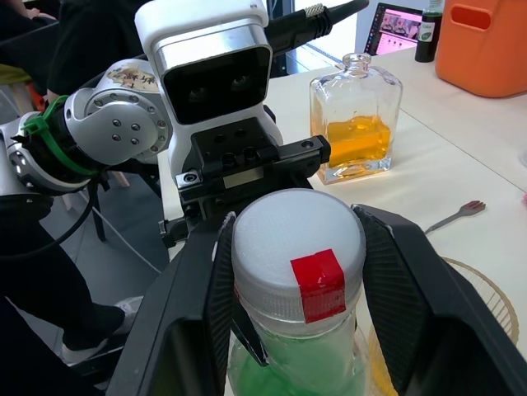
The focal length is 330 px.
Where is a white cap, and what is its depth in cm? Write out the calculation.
Position in the image: (299, 242)
Edge pixels: (298, 189), (298, 332)
Size in the image = 332 - 189 = 143 px
Actual size ≈ 3.9 cm
Distance from the camera = focal length × actual size / size in the image = 330 × 3.9 / 143 = 9.0 cm
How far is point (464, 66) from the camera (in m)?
0.53
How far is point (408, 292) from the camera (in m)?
0.06
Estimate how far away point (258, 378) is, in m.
0.11
